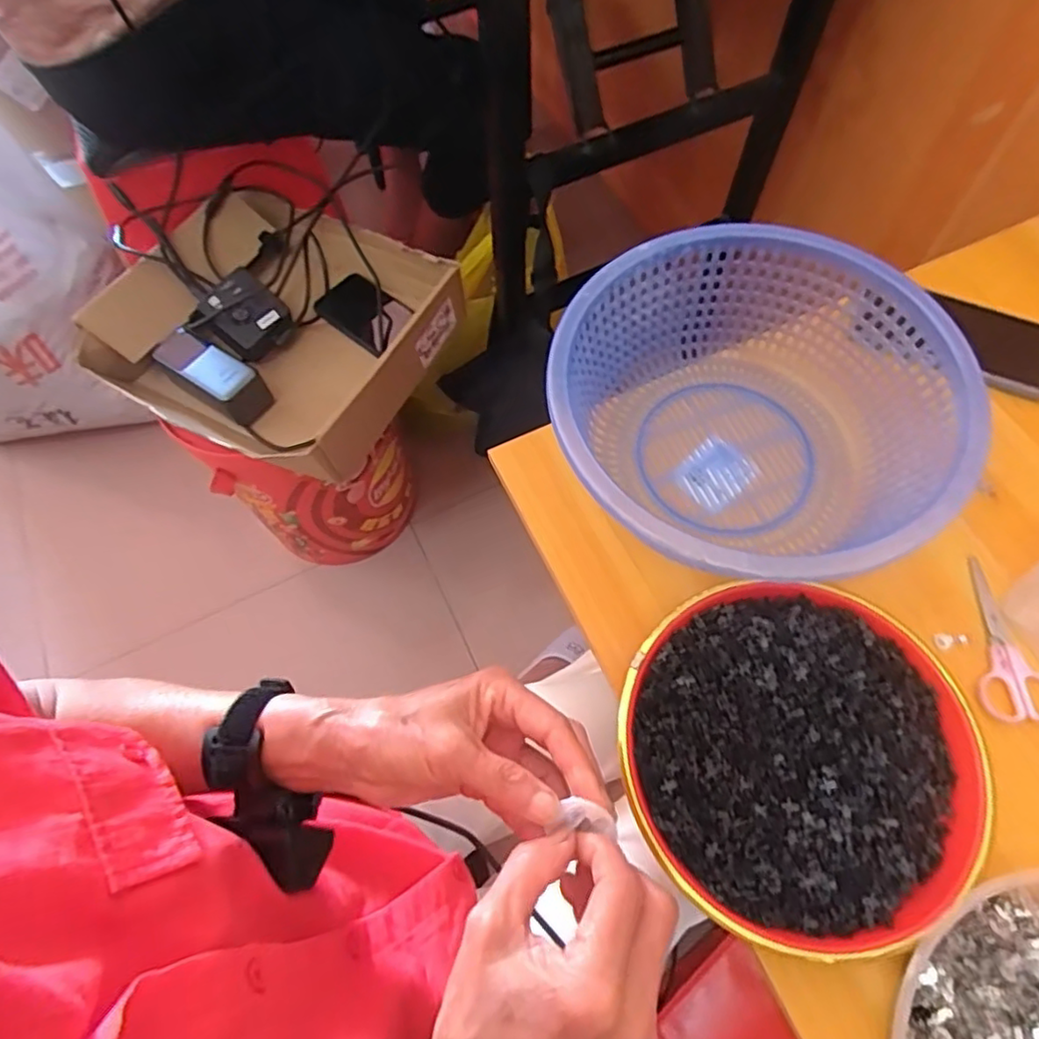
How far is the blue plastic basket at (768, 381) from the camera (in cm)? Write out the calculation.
Endpoints: (546, 401), (990, 401)
Actual span ≈ 32.8 cm
Span in the image = 990 − 546 = 444 px
Focal length ≈ 640 px
Depth = focal length × actual span ÷ span in the image = 640 × 32.8 ÷ 444 = 47.3 cm
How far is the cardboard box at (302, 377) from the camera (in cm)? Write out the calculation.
Endpoints: (109, 284), (411, 397)
Actual span ≈ 38.1 cm
Span in the image = √((411 − 109)² + (397 − 284)²) = 322 px
Depth = focal length × actual span ÷ span in the image = 640 × 38.1 ÷ 322 = 75.7 cm
